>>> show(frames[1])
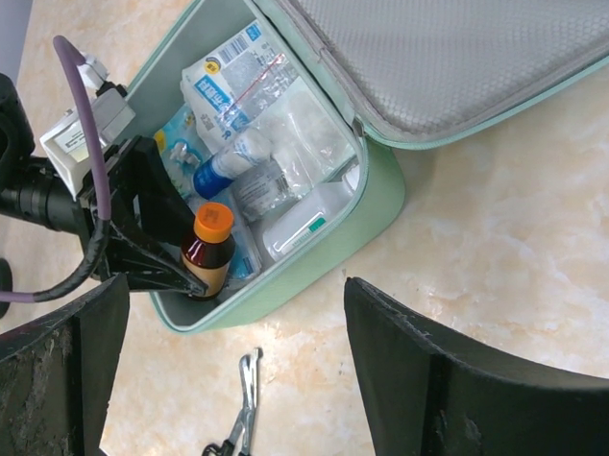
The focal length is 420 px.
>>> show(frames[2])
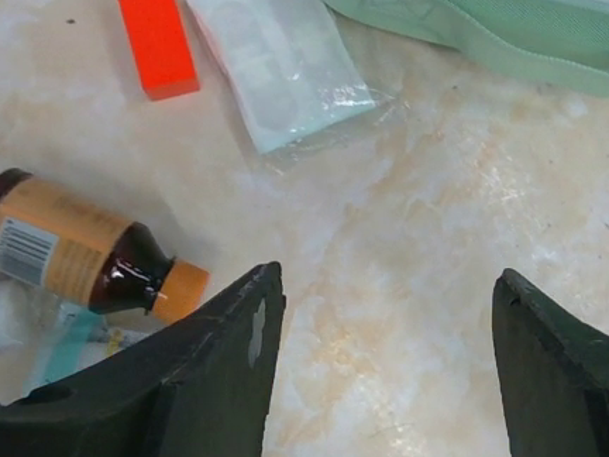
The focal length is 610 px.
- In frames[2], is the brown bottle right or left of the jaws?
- Left.
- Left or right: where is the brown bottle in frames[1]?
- Left.
